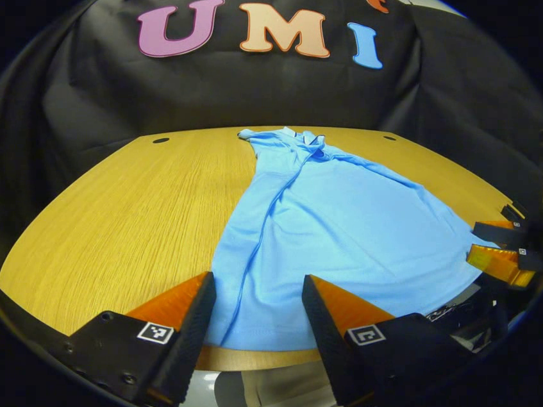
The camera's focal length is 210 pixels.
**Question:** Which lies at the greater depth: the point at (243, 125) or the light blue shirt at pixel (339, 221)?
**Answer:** The point at (243, 125).

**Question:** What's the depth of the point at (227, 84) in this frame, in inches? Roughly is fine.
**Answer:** Maybe 22 inches.

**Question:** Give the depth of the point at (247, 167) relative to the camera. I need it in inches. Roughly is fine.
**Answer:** I'd say 14 inches.

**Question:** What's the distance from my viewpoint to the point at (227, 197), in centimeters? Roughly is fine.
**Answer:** Estimated at 26 centimeters.

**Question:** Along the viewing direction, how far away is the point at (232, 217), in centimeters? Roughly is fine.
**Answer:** Close to 22 centimeters.

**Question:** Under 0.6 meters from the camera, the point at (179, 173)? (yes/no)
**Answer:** Yes.

